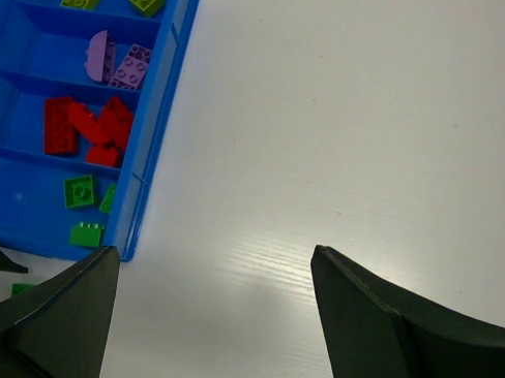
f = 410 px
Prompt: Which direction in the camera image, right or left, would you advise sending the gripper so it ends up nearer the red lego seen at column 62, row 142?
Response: left

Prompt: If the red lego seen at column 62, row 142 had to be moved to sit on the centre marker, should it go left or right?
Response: right

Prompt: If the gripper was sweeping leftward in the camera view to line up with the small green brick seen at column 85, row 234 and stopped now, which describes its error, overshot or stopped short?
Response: stopped short

